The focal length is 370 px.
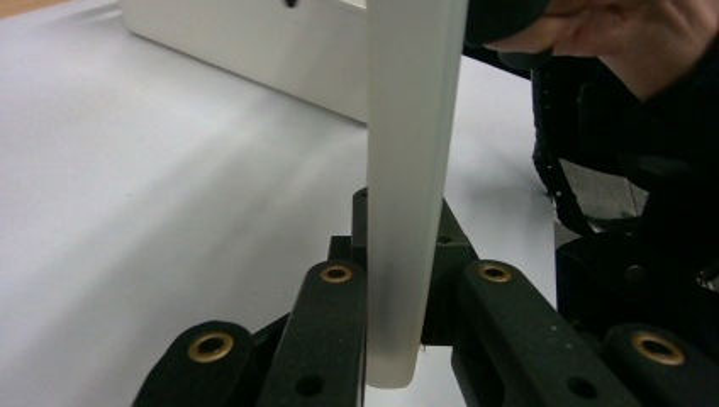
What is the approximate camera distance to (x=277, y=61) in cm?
30.6

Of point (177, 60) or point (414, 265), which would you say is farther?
point (177, 60)

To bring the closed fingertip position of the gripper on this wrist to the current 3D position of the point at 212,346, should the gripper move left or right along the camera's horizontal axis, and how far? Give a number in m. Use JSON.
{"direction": "left", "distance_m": 0.034}

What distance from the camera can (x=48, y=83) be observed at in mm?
275

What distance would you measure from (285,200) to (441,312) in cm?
17.7

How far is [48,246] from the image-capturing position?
0.189 meters

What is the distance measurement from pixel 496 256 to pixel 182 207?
20.5cm

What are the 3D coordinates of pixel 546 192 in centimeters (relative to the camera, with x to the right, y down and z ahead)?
(16.1, -1.0, 31.5)

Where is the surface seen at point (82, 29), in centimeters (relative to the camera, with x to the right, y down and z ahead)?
(-25.6, -16.1, 33.7)

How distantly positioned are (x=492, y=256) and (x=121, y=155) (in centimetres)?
25.8

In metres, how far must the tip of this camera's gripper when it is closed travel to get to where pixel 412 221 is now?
0.046

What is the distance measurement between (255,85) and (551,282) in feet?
0.941

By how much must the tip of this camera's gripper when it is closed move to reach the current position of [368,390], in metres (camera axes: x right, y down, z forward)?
(-0.005, 0.081, 0.060)

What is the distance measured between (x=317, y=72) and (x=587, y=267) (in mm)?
250

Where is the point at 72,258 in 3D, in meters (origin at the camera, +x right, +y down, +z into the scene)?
(-0.147, 0.028, 0.187)

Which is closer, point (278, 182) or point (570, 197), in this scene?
point (278, 182)

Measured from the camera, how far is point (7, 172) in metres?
0.214

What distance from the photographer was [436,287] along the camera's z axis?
83 millimetres

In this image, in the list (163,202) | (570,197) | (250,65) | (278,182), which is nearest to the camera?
(163,202)

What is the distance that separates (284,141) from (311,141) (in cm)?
2.1

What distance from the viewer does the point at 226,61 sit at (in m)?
0.325

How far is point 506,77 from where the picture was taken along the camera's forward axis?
469 millimetres

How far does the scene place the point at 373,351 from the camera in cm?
8.1

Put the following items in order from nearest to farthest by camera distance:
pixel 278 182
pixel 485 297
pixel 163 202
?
pixel 485 297 → pixel 163 202 → pixel 278 182

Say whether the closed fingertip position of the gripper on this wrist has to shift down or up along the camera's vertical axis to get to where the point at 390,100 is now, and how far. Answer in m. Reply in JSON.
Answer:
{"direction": "up", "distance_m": 0.023}

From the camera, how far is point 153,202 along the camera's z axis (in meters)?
0.221

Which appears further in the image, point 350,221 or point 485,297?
point 350,221
